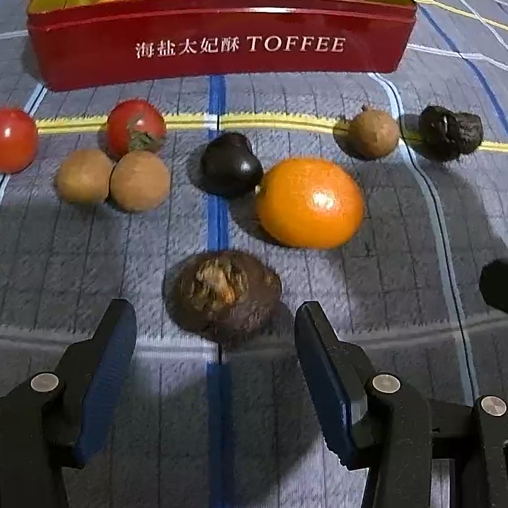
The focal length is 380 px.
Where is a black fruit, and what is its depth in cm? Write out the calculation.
Position in the image: (230, 167)
Endpoints: (231, 132), (231, 197)
Size in the image = 197 - 132 = 65 px
Physical size: about 2.7 cm
Depth = focal length * physical size / size in the image = 380 * 2.7 / 65 = 15.8 cm
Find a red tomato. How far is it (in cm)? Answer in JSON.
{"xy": [9, 136], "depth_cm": 15.0}
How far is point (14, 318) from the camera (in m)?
0.129
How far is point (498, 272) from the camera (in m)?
0.111
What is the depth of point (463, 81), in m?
0.235
